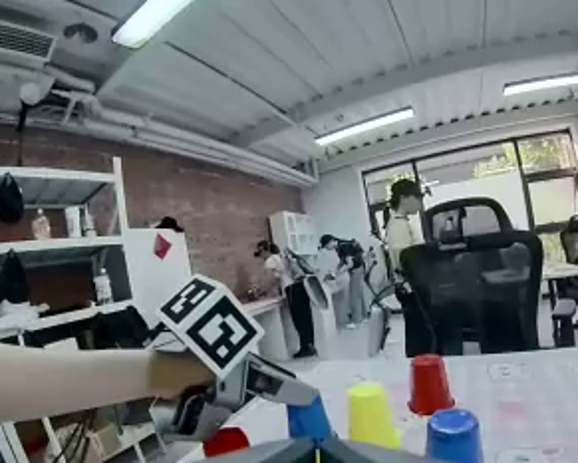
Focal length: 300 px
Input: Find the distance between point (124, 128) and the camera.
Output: around 253 cm
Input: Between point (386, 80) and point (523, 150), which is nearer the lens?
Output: point (386, 80)
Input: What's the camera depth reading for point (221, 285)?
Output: around 28 cm
